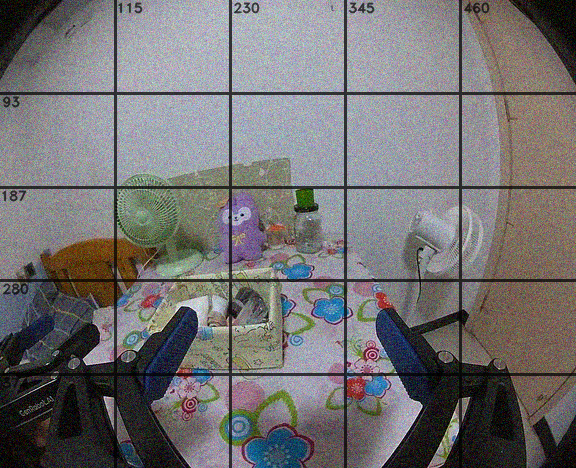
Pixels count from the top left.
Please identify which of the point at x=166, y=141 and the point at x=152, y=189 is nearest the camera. point at x=152, y=189
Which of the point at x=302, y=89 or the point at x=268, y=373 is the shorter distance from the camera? point at x=268, y=373
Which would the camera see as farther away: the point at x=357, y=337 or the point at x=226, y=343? point at x=357, y=337
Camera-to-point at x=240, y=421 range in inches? 8.7
